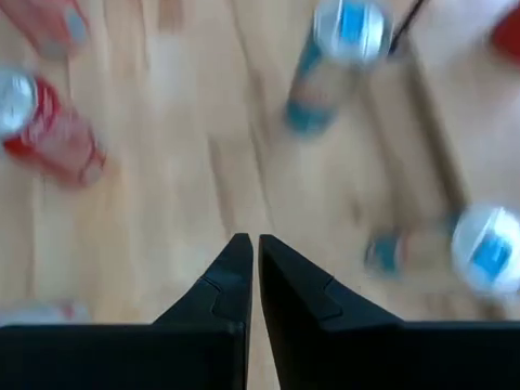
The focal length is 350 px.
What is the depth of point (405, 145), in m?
0.347
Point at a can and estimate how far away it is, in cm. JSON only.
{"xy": [17, 120], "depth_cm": 22.7}
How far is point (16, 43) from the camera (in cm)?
37.7
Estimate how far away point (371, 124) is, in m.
0.353
